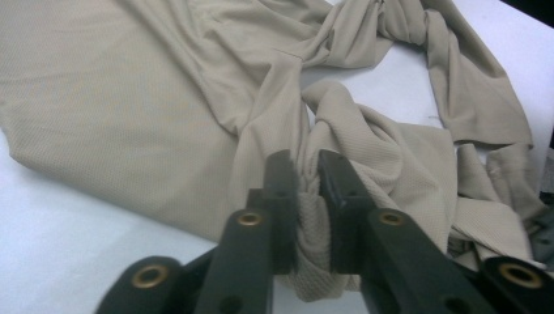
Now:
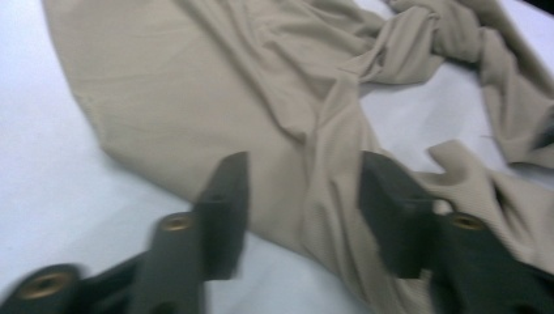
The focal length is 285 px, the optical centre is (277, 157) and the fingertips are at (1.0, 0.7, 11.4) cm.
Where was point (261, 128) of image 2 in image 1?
[200, 124]
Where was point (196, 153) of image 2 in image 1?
[128, 155]
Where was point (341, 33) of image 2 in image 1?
[287, 19]
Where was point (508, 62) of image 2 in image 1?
[451, 42]
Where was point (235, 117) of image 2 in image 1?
[172, 113]
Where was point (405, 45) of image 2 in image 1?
[352, 28]
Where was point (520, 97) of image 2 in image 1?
[463, 76]
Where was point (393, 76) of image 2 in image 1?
[342, 60]
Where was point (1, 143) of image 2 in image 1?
out of view
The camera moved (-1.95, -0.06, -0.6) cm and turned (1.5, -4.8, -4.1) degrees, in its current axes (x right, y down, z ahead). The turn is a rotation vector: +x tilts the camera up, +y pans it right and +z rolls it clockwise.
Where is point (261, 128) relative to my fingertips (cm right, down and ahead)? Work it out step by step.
In image 1: (200, 124)
Lens distortion: small
Without the rotation = (200, 124) rotated by (-1.5, 4.8, 4.1) degrees = (227, 128)
Parallax in x = 227 - 261 = -34 px
Pixels from centre = 227 - 277 = -50 px
Depth = (focal length · move right - pixels from centre · move ahead) / parallax = (285 · (-1.95) - (-50) · (-0.6)) / (-34) = (-555.75 - 30) / (-34) = -585.75 / (-34) = 17.2 cm
Right of the camera = (x - centre x) · depth / focal length = (261 - 277) · 17.2 / 285 = -1.0 cm
Down from the camera = (y - centre y) · depth / focal length = (128 - 157) · 17.2 / 285 = -1.8 cm
From the fingertips = (right, down, depth) - fingertips = (-1.0, -1.8, 17.2) - (1.0, 0.7, 11.4) = (-2.0, -2.5, 5.8) cm
Between the fingers? no
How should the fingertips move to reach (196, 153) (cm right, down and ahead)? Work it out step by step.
In image 1: (128, 155)
Lens distortion: small
Without the rotation = (128, 155) rotated by (-1.5, 4.8, 4.1) degrees = (157, 153)
Parallax in x = 157 - 196 = -39 px
Pixels from centre = 157 - 277 = -120 px
Depth = (focal length · move right - pixels from centre · move ahead) / parallax = (285 · (-1.95) - (-120) · (-0.6)) / (-39) = (-555.75 - 72) / (-39) = -627.75 / (-39) = 16.1 cm
Right of the camera = (x - centre x) · depth / focal length = (196 - 277) · 16.1 / 285 = -4.6 cm
Down from the camera = (y - centre y) · depth / focal length = (153 - 157) · 16.1 / 285 = -0.2 cm
From the fingertips = (right, down, depth) - fingertips = (-4.6, -0.2, 16.1) - (1.0, 0.7, 11.4) = (-5.6, -0.9, 4.7) cm
Between the fingers? no
